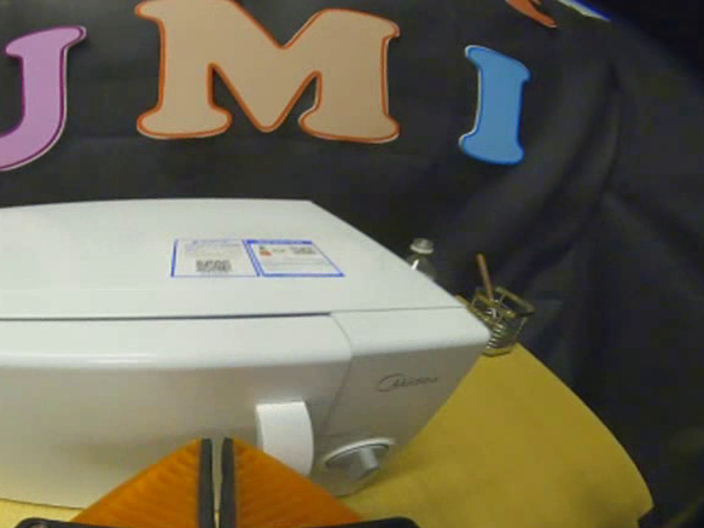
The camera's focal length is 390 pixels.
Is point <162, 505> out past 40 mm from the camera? yep
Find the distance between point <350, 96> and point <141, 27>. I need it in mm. 292
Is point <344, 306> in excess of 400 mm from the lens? nope
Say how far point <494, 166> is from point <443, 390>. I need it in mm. 556
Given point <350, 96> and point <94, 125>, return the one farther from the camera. point <350, 96>
